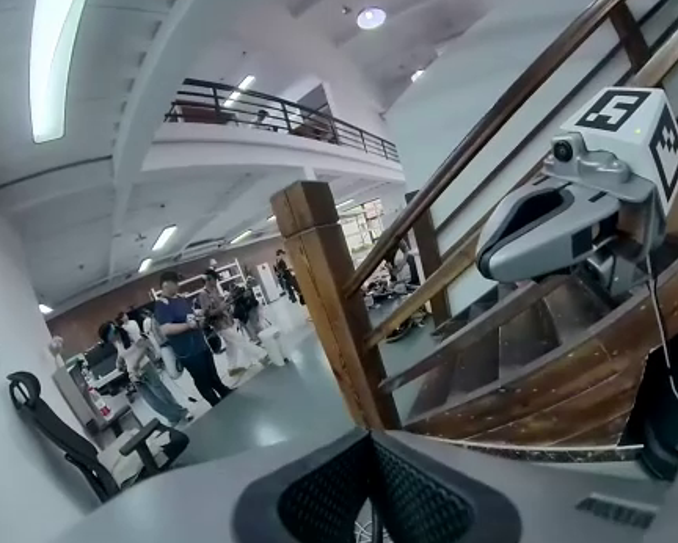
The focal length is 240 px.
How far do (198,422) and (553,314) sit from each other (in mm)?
2846

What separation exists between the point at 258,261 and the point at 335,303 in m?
6.002

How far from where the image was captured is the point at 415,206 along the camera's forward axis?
1.971ft

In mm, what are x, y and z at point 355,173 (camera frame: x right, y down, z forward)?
(315, -2058, 4873)

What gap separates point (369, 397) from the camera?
0.827m

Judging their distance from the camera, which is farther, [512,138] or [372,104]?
[372,104]

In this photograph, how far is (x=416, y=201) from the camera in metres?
0.595

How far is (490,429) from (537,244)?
3.302 ft

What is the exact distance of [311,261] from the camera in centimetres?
78.1

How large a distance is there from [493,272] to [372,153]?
246.61 inches

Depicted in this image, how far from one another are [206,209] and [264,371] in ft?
11.003

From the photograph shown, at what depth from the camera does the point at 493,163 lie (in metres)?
1.460

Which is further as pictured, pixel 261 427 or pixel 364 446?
pixel 261 427

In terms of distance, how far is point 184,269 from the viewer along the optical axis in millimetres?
5933

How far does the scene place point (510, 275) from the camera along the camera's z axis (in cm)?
13.6

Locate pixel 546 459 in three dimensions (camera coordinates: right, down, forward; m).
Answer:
(0.855, 0.745, 0.554)

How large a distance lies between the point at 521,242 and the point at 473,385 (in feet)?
3.147

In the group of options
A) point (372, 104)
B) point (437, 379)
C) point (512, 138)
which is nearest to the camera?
point (437, 379)

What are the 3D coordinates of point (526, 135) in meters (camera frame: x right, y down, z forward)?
(1.222, -0.989, 1.250)

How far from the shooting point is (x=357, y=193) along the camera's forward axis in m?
5.836

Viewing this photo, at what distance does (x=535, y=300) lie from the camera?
469 mm

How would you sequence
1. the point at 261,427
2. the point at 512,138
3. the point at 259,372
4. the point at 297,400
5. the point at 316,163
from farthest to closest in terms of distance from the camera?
the point at 316,163, the point at 259,372, the point at 297,400, the point at 261,427, the point at 512,138

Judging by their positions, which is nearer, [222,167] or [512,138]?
[512,138]
